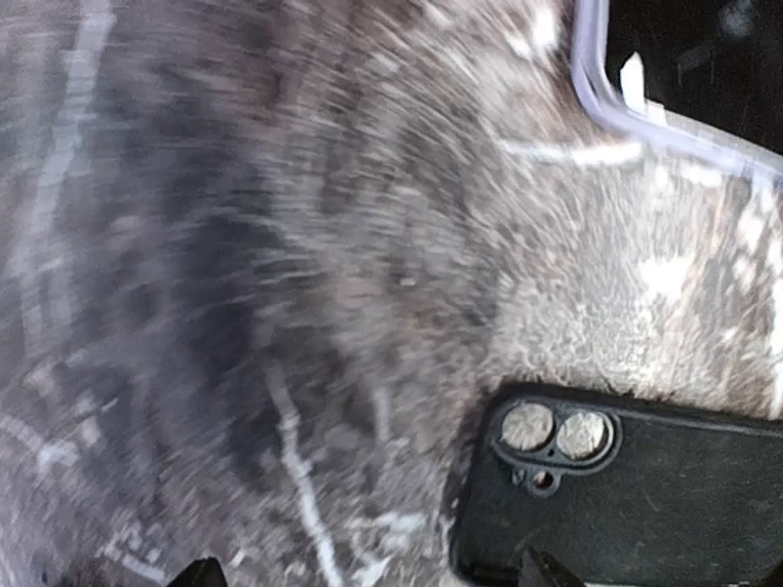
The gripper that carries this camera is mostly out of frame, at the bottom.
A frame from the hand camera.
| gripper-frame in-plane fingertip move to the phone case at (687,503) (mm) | right by 110 / down by 20 |
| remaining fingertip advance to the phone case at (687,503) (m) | 0.03 |
